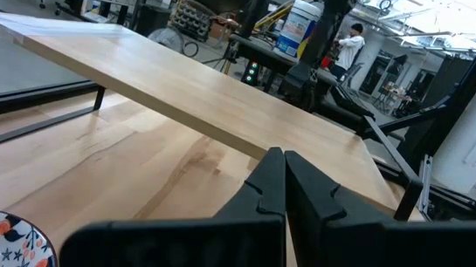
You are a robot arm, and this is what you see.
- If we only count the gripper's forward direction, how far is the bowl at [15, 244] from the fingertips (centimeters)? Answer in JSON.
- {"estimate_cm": 6.7}
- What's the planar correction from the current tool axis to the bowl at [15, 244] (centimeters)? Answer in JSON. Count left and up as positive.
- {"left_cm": 19.6, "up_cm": -11.0}
